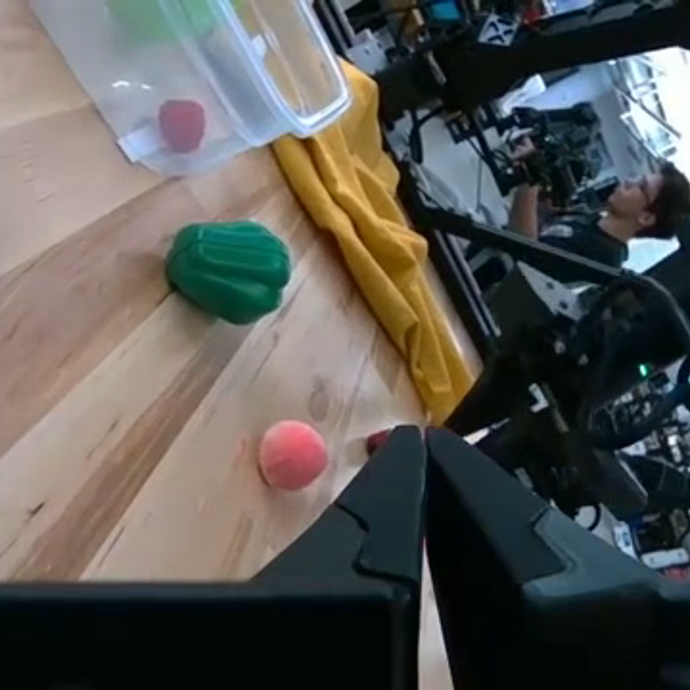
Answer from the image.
**Question:** What's the distance from my viewpoint to the yellow cloth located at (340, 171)?
(1) 19.8 in
(2) 37.0 in
**Answer:** (1)

**Question:** For alignment with the yellow cloth, would you move the gripper left or right?
(1) left
(2) right
**Answer:** (1)

**Question:** Quick check: fingertips to the red ball located at (292, 459), along the approach axis, how far?
(1) 6.6 in
(2) 1.5 in
(3) 3.1 in
(4) 0.7 in
**Answer:** (1)

**Question:** Gripper-frame vertical error to the yellow cloth?
(1) 0.8 in down
(2) 0.8 in up
**Answer:** (2)

**Question:** For alignment with the red ball located at (292, 459), would you move the gripper left or right?
(1) right
(2) left
**Answer:** (2)

